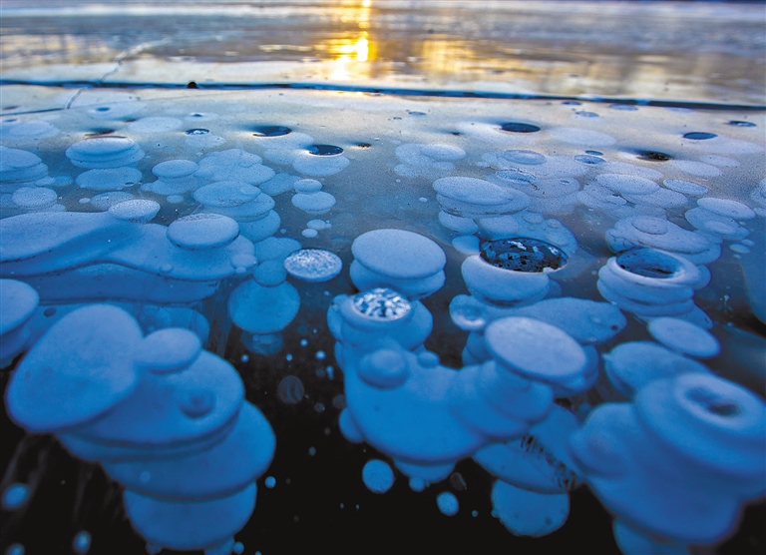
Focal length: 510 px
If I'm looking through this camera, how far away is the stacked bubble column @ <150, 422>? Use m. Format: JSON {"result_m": 0.67}
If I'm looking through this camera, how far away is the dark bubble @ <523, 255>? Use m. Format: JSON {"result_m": 0.98}
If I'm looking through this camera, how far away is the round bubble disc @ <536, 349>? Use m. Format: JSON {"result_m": 0.69}
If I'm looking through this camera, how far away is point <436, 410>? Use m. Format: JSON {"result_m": 0.71}
